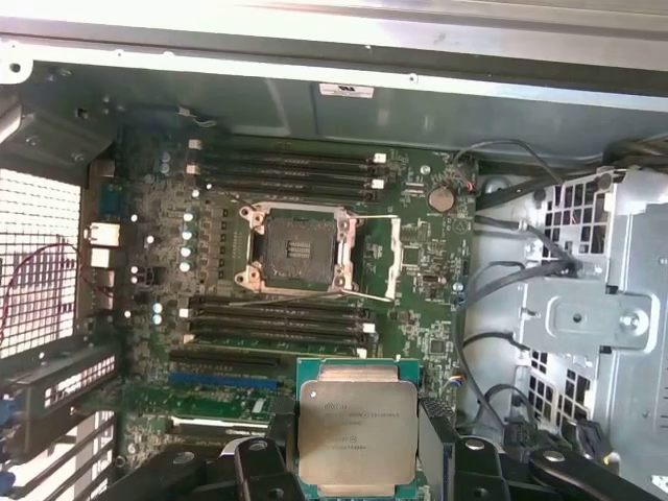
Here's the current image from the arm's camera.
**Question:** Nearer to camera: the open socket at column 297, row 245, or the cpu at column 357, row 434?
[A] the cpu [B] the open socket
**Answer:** A

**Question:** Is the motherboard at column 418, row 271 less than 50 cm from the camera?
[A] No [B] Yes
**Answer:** B

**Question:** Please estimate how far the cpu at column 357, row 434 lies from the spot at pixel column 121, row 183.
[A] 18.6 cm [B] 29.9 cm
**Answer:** B

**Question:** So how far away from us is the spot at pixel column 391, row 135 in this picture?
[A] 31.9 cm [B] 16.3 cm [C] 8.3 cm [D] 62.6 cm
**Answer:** A

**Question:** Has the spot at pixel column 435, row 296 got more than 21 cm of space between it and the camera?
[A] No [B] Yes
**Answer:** B

